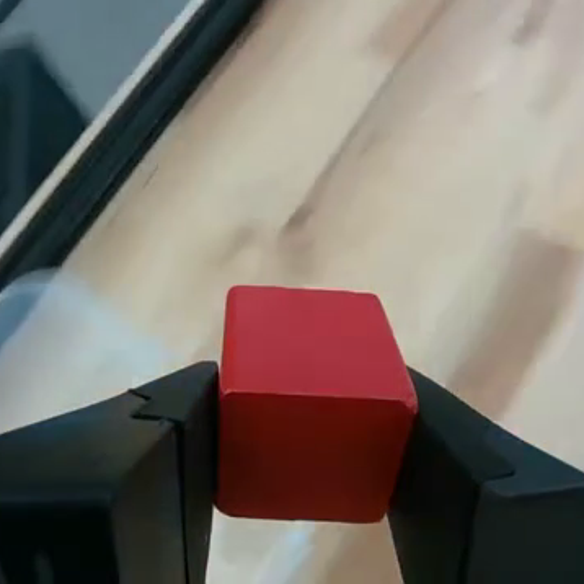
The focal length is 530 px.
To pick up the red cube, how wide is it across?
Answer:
0.03 meters
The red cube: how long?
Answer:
0.04 meters
